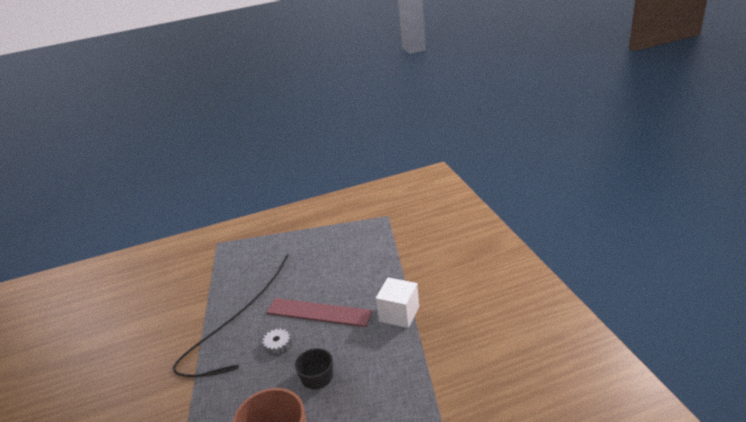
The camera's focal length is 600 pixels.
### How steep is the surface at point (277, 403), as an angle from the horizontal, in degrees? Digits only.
84

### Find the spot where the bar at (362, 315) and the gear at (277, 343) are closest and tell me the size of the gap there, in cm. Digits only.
4

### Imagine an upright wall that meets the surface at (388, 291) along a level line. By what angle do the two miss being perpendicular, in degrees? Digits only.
0

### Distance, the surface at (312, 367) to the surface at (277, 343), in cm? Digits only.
6

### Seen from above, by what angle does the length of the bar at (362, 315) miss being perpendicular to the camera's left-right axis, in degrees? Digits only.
70

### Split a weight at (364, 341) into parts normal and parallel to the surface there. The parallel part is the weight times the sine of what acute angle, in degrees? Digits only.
0

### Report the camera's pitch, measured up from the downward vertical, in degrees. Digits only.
56

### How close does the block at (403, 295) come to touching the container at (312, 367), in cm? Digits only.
10

